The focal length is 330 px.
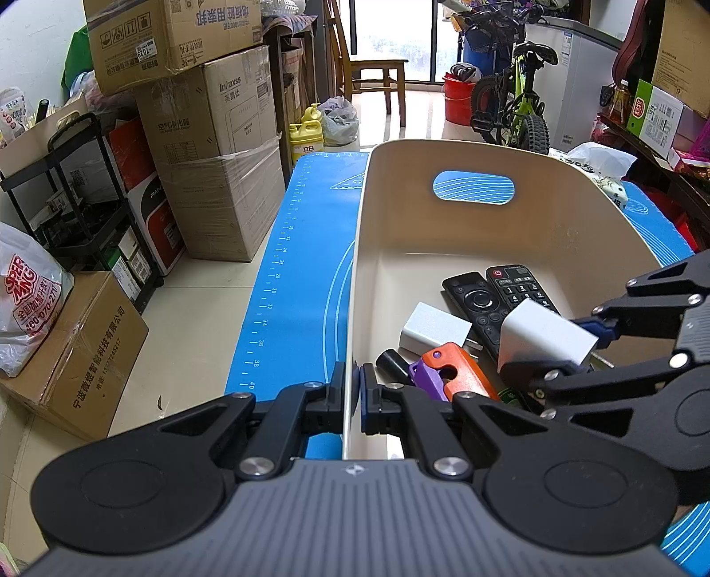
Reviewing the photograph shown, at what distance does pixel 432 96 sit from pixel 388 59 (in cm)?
110.1

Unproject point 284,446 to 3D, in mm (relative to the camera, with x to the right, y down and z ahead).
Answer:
(-16, 33, 64)

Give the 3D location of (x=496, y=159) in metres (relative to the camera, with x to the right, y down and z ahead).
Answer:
(0.127, -0.121, 0.268)

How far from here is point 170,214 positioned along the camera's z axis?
95.1 cm

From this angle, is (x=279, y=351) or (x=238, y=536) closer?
(x=238, y=536)

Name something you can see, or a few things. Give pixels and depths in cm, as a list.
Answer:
- blue mat (306, 266): 32.9 cm
- charger (546, 340): 14.5 cm
- black rack (84, 213): 68.4 cm
- bin (524, 240): 31.0 cm

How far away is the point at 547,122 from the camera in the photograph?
1220mm

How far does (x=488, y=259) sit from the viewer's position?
0.324m

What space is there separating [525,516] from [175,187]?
3.406 feet

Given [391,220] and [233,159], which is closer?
[391,220]

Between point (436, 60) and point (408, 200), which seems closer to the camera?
point (408, 200)

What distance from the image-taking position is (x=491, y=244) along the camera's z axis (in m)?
0.321

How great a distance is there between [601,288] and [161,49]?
82.7 cm

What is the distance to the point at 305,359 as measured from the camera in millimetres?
256

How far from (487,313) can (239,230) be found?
85.2 cm

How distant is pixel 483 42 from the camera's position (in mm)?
1045

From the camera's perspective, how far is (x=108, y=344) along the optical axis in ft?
2.143

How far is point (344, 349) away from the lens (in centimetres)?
26.1
